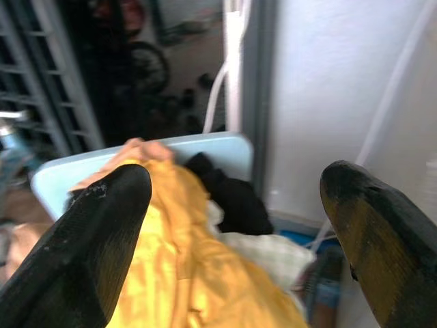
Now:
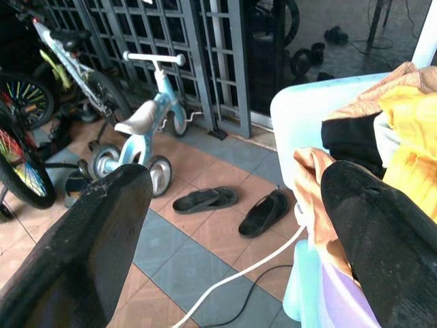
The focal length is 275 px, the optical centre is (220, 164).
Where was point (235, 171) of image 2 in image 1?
hidden
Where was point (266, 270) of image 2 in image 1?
hidden
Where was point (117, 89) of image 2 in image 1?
out of view
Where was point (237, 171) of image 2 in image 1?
hidden
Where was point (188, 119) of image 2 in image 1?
hidden
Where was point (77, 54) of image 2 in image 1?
out of view
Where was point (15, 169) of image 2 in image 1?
out of view
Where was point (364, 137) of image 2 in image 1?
hidden
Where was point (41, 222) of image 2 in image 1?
out of view
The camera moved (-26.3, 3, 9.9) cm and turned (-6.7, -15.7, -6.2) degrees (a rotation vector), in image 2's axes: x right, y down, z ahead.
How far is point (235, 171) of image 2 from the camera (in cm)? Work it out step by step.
In image 1: hidden, so can't triangulate
Depth ≈ 117.5 cm
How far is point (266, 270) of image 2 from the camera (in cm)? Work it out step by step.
In image 1: hidden, so can't triangulate
Depth ≈ 88.1 cm
